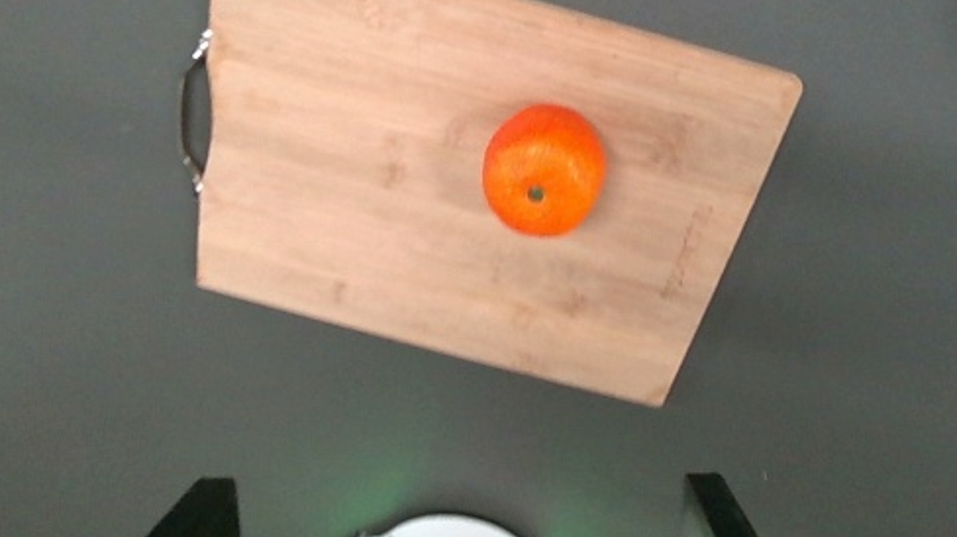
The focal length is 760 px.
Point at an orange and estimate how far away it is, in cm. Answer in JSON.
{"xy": [546, 171], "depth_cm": 39.4}
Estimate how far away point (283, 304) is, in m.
0.522
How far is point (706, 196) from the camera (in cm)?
45.2
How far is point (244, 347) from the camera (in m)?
0.551
